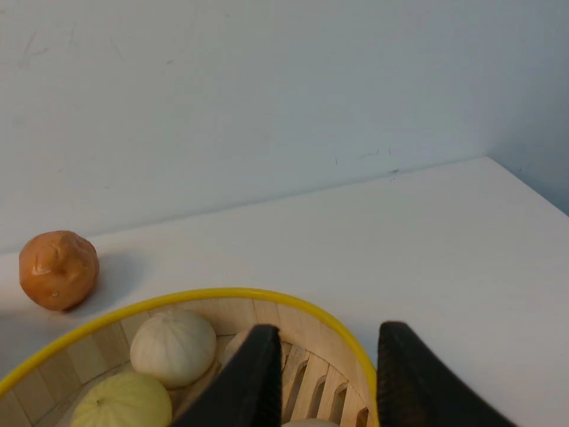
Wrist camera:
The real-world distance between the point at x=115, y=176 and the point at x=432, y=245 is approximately 33.2 cm.
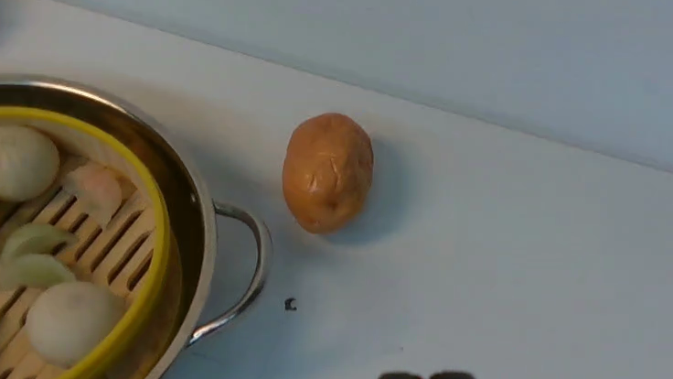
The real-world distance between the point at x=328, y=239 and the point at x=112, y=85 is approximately 21.8 cm.
